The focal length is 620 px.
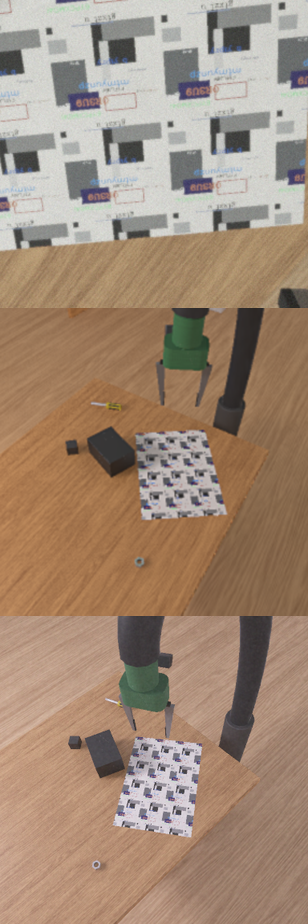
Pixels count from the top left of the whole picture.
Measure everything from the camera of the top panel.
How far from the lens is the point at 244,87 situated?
1.205ft

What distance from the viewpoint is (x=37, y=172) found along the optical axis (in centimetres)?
37.9

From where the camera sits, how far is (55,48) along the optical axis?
345 millimetres

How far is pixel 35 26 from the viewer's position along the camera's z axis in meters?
0.338

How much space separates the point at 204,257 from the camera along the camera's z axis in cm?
41.9
